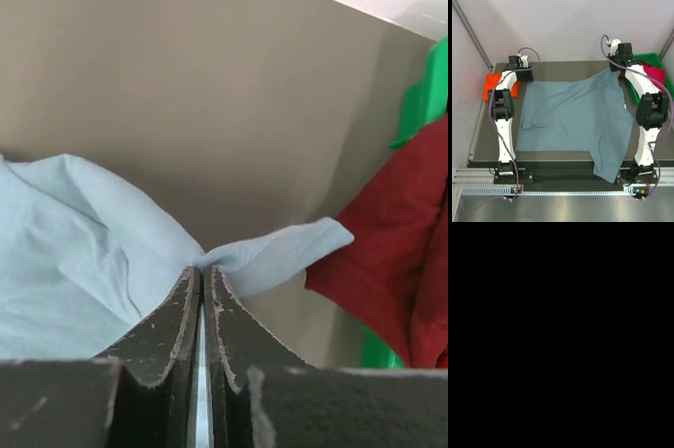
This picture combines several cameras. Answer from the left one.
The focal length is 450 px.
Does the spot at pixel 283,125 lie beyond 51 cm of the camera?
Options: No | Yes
No

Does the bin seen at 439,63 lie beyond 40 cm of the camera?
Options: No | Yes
No

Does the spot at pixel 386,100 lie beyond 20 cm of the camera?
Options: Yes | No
Yes

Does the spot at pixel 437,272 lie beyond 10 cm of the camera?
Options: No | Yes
Yes

